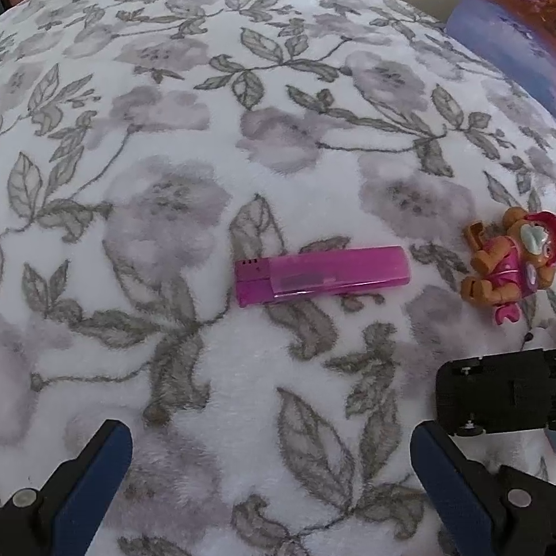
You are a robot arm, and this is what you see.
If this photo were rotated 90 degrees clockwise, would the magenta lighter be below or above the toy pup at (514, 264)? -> above
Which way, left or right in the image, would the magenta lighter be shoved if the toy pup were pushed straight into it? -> left
